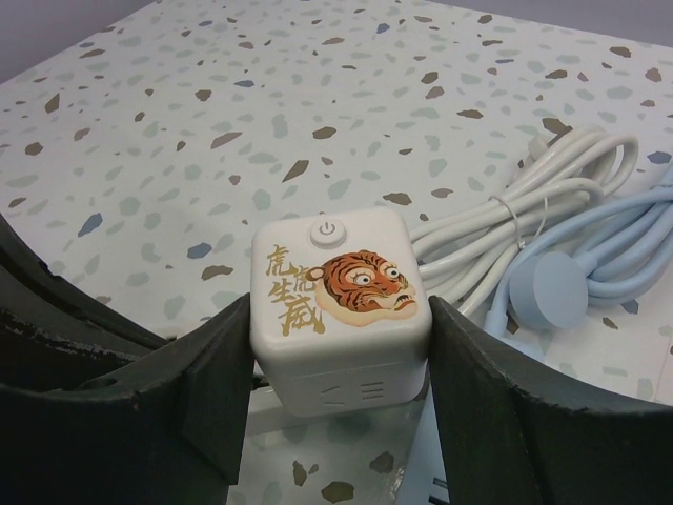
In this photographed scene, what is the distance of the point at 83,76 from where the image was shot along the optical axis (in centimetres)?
41.3

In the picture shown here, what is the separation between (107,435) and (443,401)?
0.296 feet

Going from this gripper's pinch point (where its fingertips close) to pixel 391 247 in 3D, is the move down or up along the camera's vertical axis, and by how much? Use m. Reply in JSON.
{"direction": "up", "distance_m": 0.022}

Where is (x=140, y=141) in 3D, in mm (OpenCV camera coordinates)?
(-169, -97, 340)

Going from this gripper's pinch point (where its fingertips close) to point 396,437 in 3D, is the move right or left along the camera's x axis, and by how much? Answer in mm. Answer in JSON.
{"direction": "right", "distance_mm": 26}

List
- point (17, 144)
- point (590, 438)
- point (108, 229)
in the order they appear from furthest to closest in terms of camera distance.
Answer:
point (17, 144), point (108, 229), point (590, 438)

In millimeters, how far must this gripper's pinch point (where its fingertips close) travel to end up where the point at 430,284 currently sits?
78

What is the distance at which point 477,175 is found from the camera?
0.937 ft

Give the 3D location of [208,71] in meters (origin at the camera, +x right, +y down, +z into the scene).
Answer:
(-0.131, -0.181, 0.396)

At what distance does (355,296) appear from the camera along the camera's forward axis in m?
0.13

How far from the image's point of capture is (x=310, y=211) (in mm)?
278

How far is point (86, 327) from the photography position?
0.424 feet

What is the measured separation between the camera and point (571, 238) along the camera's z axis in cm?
22.4

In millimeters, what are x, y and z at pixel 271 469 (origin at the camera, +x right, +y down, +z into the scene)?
(-33, 96, 188)

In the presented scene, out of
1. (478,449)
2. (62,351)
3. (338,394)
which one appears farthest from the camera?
(338,394)

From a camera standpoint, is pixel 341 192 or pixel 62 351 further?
pixel 341 192

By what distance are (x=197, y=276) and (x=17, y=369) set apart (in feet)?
0.47

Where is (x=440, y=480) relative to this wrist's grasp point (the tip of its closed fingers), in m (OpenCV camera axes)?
(0.043, 0.079, 0.030)

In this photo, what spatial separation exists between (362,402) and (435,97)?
273 millimetres

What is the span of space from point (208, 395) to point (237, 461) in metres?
0.04

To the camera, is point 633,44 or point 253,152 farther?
point 633,44

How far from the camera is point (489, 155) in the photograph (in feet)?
0.97

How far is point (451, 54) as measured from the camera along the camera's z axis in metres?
0.38

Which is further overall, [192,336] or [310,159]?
[310,159]

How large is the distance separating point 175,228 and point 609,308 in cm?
26.8

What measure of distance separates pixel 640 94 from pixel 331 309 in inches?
13.40

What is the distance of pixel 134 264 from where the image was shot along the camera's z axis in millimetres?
264
